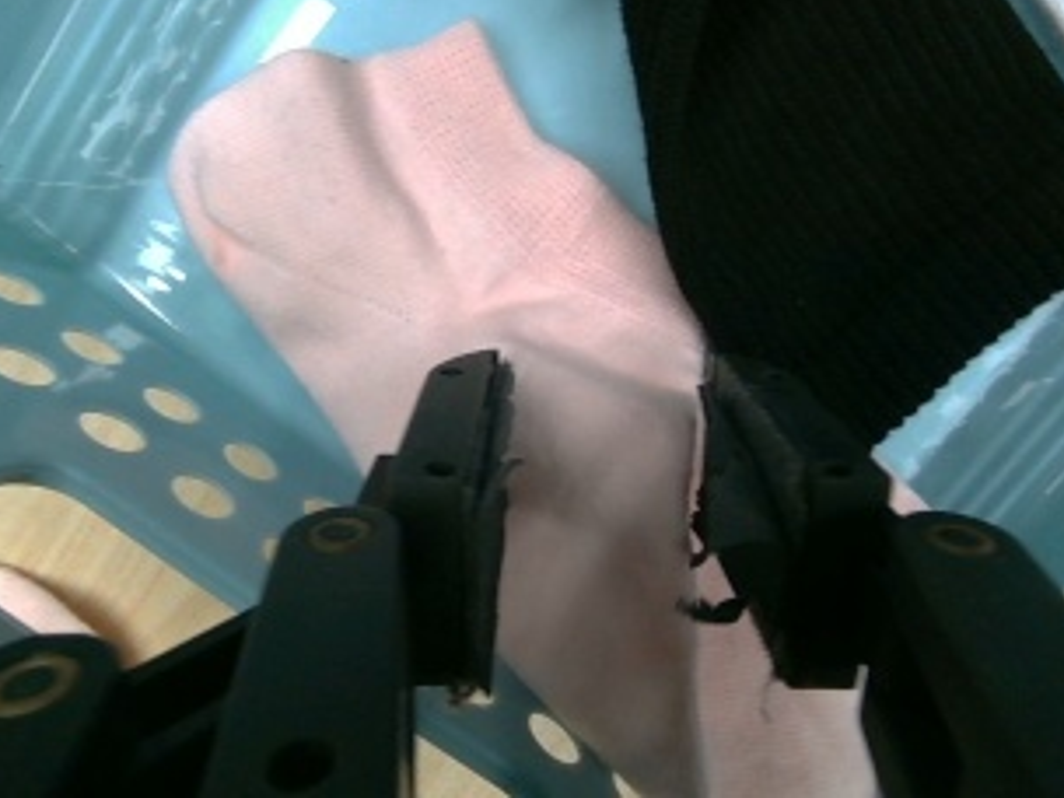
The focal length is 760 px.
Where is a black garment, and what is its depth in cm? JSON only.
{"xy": [894, 190], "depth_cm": 12.2}
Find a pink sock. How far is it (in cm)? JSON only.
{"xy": [414, 239], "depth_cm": 12.0}
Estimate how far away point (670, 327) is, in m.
0.121
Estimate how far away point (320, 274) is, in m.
0.122
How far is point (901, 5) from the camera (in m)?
0.119
